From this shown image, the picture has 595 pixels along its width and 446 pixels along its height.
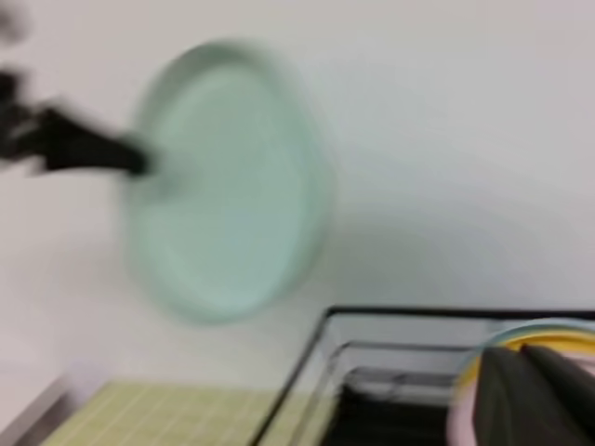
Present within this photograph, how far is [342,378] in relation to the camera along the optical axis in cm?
73.2

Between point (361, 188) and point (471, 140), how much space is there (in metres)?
0.12

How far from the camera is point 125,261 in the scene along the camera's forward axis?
31.19 inches

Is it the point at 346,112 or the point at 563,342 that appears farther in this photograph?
the point at 346,112

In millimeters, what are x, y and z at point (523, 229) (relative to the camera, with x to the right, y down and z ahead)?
(231, -10, 557)

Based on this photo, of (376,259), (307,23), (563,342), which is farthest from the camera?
(376,259)

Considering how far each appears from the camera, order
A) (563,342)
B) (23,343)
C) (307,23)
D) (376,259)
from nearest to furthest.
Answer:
1. (563,342)
2. (307,23)
3. (376,259)
4. (23,343)

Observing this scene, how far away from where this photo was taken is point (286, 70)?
570 millimetres

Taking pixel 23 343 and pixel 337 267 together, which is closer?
pixel 337 267

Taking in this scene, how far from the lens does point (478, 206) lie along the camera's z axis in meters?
0.56

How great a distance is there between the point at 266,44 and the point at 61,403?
744 millimetres

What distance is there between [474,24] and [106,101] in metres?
0.42

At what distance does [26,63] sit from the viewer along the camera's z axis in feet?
2.29

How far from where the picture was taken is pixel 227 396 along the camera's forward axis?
32.32 inches

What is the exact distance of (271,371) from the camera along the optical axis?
2.609 feet

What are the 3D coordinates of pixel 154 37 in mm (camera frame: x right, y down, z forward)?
(-143, -217, 611)

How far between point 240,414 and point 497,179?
460 millimetres

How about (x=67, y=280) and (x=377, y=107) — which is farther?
(x=67, y=280)

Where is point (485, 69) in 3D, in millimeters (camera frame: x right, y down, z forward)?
(171, -148, 494)

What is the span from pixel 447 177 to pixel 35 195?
56.1cm

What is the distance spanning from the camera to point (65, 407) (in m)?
1.00

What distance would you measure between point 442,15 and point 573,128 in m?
0.15

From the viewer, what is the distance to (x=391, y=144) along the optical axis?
564 mm
